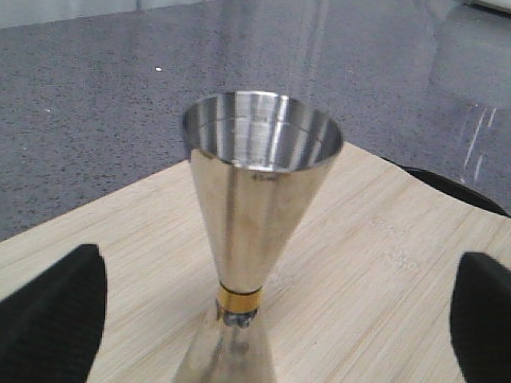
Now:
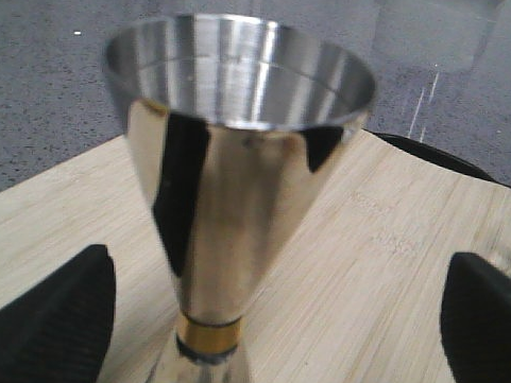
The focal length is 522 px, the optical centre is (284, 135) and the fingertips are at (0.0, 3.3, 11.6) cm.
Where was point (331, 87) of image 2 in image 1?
[319, 139]
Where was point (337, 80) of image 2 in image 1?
[322, 134]
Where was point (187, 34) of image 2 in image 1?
[231, 104]
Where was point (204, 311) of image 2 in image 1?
[234, 283]
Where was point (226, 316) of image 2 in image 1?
[248, 287]
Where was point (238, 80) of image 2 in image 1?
[262, 132]
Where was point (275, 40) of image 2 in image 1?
[286, 107]
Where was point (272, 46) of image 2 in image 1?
[284, 111]
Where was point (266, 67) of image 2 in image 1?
[280, 124]
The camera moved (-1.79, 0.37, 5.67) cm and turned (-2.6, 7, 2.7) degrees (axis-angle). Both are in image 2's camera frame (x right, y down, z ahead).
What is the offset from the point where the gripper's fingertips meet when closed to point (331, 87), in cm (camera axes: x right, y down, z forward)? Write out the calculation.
In image 1: (319, 139)
Lens distortion: small
With the camera's turn undone = (319, 139) rotated by (2.6, -7, -2.7) degrees = (255, 115)
Disparity in x = 255 − 331 = -76 px
Pixels from centre = 255 − 284 = -29 px
Depth = (focal length × move right − pixels from centre × move ahead) ÷ disparity = (522 × (-1.79) − (-29) × 5.67) ÷ (-76) = (-934.38 − (-164.43)) ÷ (-76) = -769.95 ÷ (-76) = 10.1 cm
Right of the camera = (x − centre x) × depth ÷ focal length = (331 − 284) × 10.1 ÷ 522 = 0.9 cm
Down from the camera = (y − centre y) × depth ÷ focal length = (87 − 135) × 10.1 ÷ 522 = -0.9 cm
From the fingertips = (right, down, depth) − fingertips = (0.9, -0.9, 10.1) − (0.0, 3.3, 11.6) = (0.9, -4.2, -1.5) cm
Would closing now pinch that exact spot? no
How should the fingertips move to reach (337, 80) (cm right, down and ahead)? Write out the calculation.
In image 1: (322, 134)
Lens distortion: small
With the camera's turn undone = (322, 134) rotated by (2.6, -7, -2.7) degrees = (258, 110)
Disparity in x = 258 − 337 = -79 px
Pixels from centre = 258 − 284 = -26 px
Depth = (focal length × move right − pixels from centre × move ahead) ÷ disparity = (522 × (-1.79) − (-26) × 5.67) ÷ (-79) = (-934.38 − (-147.42)) ÷ (-79) = -786.96 ÷ (-79) = 10.0 cm
Right of the camera = (x − centre x) × depth ÷ focal length = (337 − 284) × 10.0 ÷ 522 = 1.0 cm
Down from the camera = (y − centre y) × depth ÷ focal length = (80 − 135) × 10.0 ÷ 522 = -1.1 cm
From the fingertips = (right, down, depth) − fingertips = (1.0, -1.1, 10.0) − (0.0, 3.3, 11.6) = (1.0, -4.4, -1.6) cm
Would closing now pinch that exact spot? no
